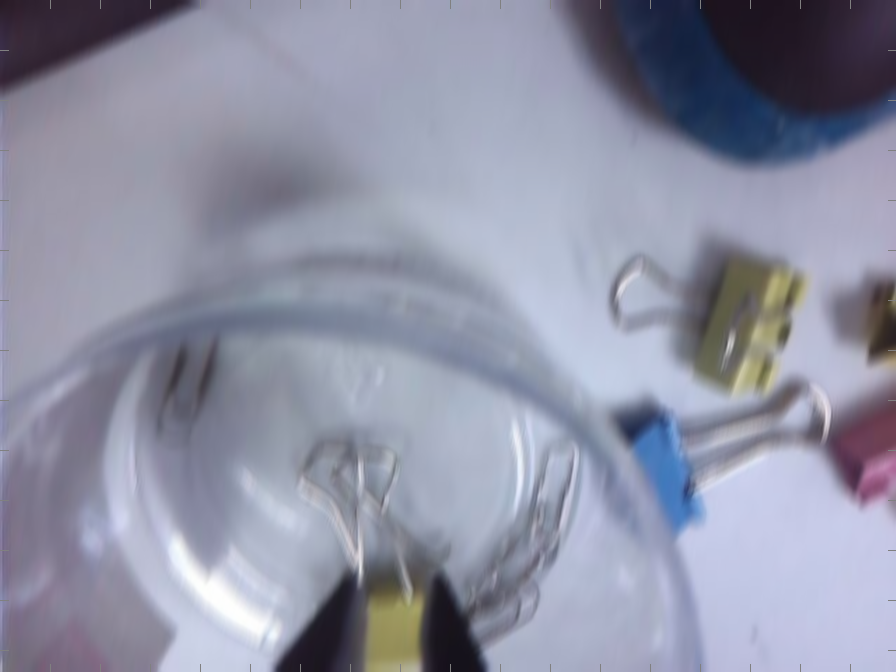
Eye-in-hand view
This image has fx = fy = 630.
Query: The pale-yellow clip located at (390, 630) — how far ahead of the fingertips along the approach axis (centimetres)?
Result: 2.1 cm
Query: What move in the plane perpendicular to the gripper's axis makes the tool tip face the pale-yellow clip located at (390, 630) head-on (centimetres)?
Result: 0.5 cm left and 3.7 cm down
